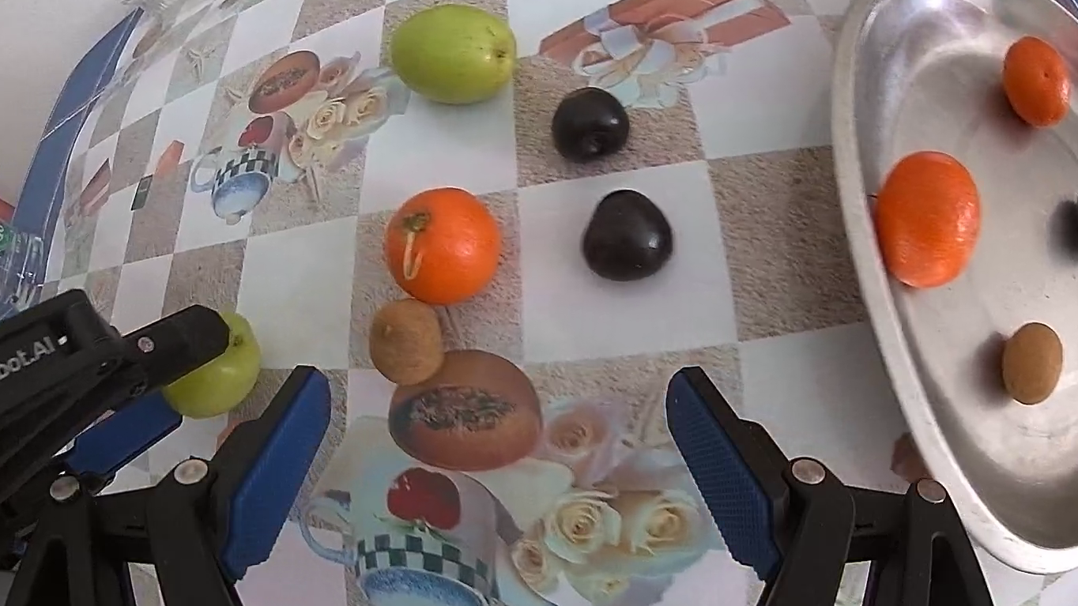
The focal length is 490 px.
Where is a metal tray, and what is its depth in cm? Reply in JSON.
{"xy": [846, 142], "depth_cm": 10.4}
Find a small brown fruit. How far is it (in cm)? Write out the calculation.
Position in the image: (407, 341)
Opposite edges: (397, 300), (416, 386)
Size in the image = √((416 - 397)² + (386 - 300)²) = 88 px
True size ≈ 2.7 cm
Distance = focal length × true size / size in the image = 490 × 2.7 / 88 = 15.0 cm
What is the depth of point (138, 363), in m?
0.10
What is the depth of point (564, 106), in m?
0.15
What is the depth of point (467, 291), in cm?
14.5
